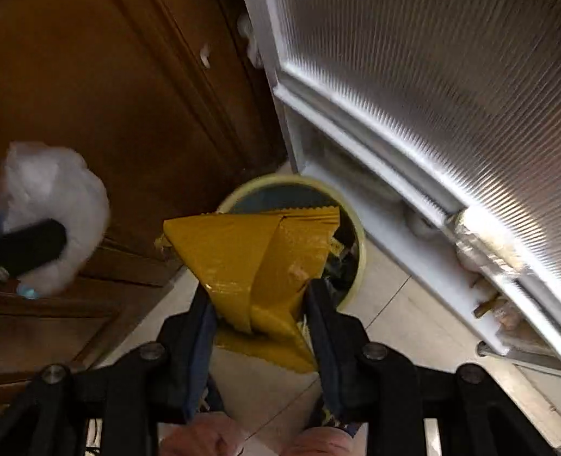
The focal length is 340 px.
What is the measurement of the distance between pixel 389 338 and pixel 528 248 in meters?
0.44

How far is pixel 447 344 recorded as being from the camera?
23.54 inches

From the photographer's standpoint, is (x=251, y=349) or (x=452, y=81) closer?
(x=251, y=349)

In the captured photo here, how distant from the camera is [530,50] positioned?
102 millimetres

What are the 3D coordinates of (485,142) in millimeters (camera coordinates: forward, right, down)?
(185, 136, -53)

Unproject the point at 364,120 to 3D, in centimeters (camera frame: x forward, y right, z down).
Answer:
(26.4, 7.2, -8.9)

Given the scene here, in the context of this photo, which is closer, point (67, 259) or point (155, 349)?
point (155, 349)

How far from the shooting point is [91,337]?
1.710ft

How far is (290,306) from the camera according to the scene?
0.11 m

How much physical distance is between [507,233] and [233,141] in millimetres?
367

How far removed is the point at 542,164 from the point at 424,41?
0.10 m

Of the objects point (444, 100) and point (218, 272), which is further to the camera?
point (444, 100)

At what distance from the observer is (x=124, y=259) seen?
0.45 metres

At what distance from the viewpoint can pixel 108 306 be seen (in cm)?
49.9

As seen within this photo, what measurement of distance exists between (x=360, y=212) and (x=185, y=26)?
1.428ft

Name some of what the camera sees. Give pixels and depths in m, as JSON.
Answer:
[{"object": "creased yellow foil snack wrapper", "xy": [254, 256], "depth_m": 0.112}, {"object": "brown wooden cabinet door", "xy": [70, 60], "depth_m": 0.188}, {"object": "pale tiled floor", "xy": [401, 316], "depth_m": 0.619}]

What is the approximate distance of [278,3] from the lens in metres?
0.21

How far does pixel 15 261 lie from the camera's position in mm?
117
